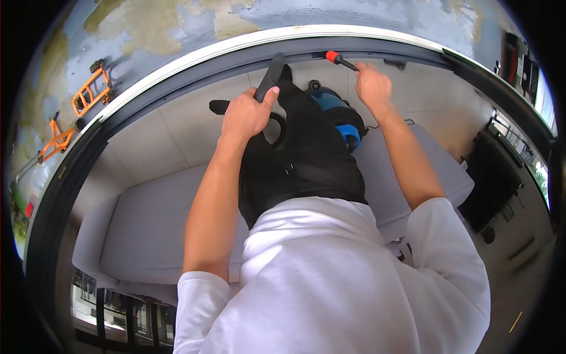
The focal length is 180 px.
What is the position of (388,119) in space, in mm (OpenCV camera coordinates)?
(207, -129, 311)

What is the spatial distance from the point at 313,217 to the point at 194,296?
22.4cm

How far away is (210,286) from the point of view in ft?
0.71

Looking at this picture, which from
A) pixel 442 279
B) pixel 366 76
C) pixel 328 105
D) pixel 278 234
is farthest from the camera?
pixel 328 105

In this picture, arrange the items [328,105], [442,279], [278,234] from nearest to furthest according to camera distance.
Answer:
[442,279] → [278,234] → [328,105]

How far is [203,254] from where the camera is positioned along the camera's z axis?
9.72 inches

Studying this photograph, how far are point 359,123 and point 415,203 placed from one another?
0.66 m

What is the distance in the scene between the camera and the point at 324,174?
16.89 inches

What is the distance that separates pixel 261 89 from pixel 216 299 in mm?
381

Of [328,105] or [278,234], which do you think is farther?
[328,105]

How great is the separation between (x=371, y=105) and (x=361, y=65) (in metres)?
0.11

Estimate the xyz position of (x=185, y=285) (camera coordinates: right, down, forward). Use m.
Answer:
(-0.156, 0.158, 0.213)

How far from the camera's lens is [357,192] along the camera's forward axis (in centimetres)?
40.6

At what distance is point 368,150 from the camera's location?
0.88 m

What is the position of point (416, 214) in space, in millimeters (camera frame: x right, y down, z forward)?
(212, 52, 237)

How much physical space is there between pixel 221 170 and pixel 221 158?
20 mm

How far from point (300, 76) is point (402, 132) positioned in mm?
821

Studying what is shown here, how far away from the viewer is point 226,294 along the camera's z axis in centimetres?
22.1

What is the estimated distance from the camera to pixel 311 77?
3.065 feet

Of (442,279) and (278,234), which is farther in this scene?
(278,234)

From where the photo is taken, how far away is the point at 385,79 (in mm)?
317

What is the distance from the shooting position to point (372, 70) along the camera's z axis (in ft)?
1.04

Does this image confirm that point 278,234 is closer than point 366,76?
Yes
